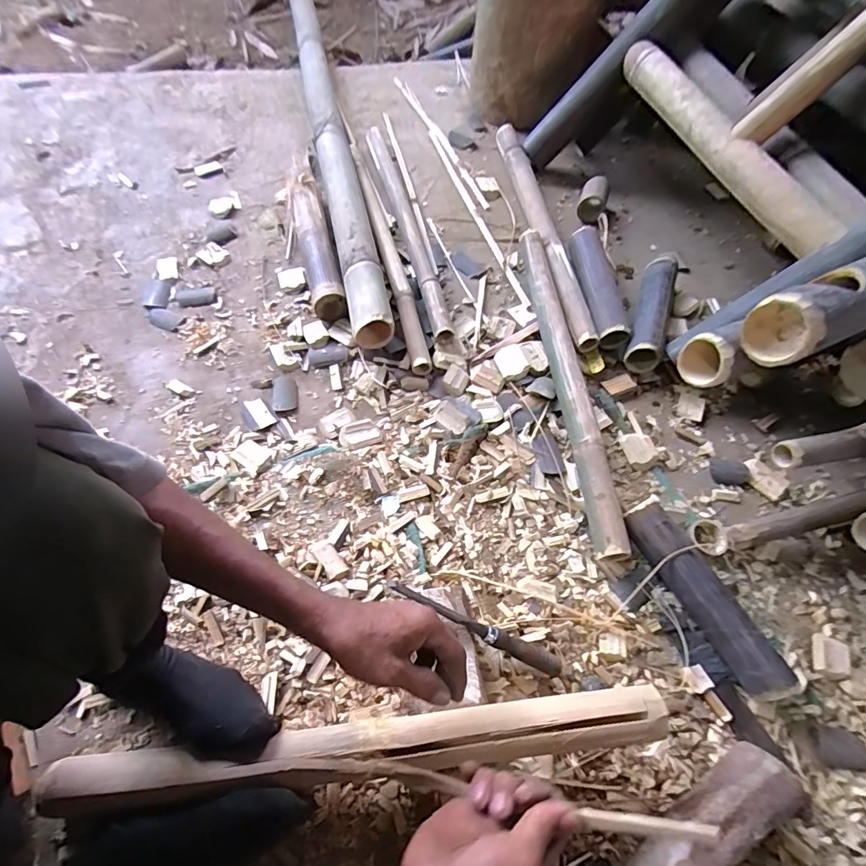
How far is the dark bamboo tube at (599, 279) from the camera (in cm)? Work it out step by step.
Endpoints: (579, 227), (621, 344)
True size ≈ 23.1 cm
Size in pixels = sqrt((621 - 579)^2 + (344 - 227)^2) = 124 px
Focal length ≈ 450 px
Distance = focal length * true size / size in pixels = 450 * 23.1 / 124 = 83.8 cm
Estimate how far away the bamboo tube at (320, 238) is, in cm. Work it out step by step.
Endpoints: (296, 174), (335, 322)
True size ≈ 29.7 cm
Size in pixels = sqrt((335 - 296)^2 + (322 - 174)^2) = 153 px
Distance = focal length * true size / size in pixels = 450 * 29.7 / 153 = 87.4 cm
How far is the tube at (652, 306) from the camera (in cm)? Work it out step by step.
Endpoints: (664, 255), (640, 373)
True size ≈ 21.9 cm
Size in pixels = sqrt((664 - 640)^2 + (373 - 255)^2) = 120 px
Distance = focal length * true size / size in pixels = 450 * 21.9 / 120 = 82.1 cm
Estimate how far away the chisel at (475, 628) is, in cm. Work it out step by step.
Endpoints: (388, 584), (562, 671)
True size ≈ 23.9 cm
Size in pixels = sqrt((562 - 388)^2 + (671 - 584)^2) = 195 px
Distance = focal length * true size / size in pixels = 450 * 23.9 / 195 = 55.2 cm
